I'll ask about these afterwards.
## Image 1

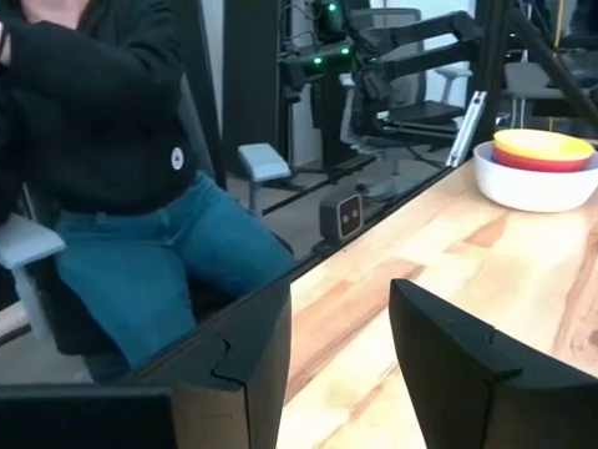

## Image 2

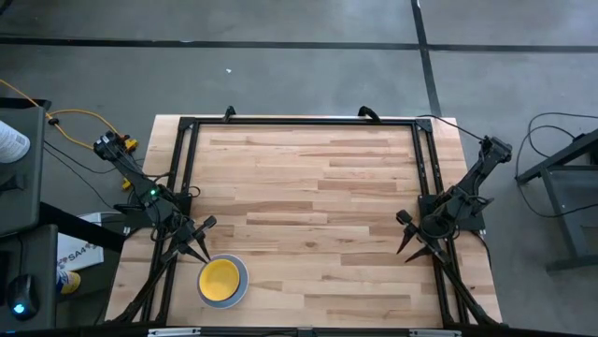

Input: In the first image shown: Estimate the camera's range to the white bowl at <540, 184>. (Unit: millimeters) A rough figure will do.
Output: 485 millimeters.
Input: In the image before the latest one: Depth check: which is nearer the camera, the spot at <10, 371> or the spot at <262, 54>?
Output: The spot at <10, 371>.
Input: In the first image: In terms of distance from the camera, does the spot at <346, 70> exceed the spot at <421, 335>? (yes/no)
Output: Yes.
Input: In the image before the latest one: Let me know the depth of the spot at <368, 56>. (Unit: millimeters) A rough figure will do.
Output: 863 millimeters.
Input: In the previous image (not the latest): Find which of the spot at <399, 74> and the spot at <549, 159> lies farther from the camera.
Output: The spot at <399, 74>.
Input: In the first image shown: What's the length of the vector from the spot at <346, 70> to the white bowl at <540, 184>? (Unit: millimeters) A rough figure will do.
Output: 502 millimeters.
